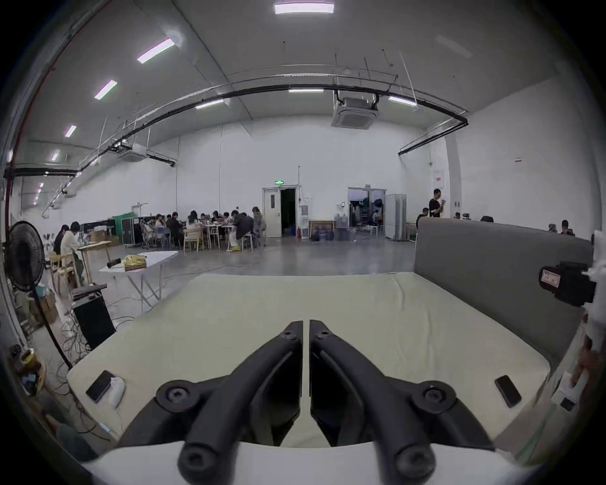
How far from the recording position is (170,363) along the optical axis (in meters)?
0.458

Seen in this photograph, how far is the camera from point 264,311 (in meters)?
0.931

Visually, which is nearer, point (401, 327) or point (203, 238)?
point (401, 327)

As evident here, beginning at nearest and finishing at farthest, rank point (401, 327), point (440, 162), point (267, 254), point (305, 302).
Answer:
point (401, 327)
point (305, 302)
point (267, 254)
point (440, 162)

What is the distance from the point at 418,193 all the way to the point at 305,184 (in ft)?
16.863

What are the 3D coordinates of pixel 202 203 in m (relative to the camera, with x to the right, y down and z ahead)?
(-4.507, -1.776, 7.142)

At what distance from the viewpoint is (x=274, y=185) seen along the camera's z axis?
276.88 inches

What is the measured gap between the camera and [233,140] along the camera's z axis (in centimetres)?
668.5

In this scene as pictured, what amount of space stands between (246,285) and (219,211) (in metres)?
6.945

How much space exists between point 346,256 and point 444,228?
3.527 meters

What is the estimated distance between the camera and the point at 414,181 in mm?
6820

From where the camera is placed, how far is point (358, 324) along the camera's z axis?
78.4 centimetres

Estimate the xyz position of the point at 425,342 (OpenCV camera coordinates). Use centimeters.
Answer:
(52.2, 42.3, 57.2)

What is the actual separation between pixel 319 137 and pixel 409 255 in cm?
571.2

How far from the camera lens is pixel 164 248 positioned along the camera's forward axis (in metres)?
5.196

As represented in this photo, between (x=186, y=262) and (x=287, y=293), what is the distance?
3.727 metres

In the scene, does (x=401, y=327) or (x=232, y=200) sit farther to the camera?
(x=232, y=200)

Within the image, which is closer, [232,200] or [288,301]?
[288,301]

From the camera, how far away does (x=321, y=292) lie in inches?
46.03

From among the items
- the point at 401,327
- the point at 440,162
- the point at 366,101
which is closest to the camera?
the point at 401,327

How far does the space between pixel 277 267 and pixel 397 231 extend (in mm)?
4996

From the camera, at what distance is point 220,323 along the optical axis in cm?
77.9

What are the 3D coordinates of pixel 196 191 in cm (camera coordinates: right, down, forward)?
(-486.6, -233.6, 705.9)
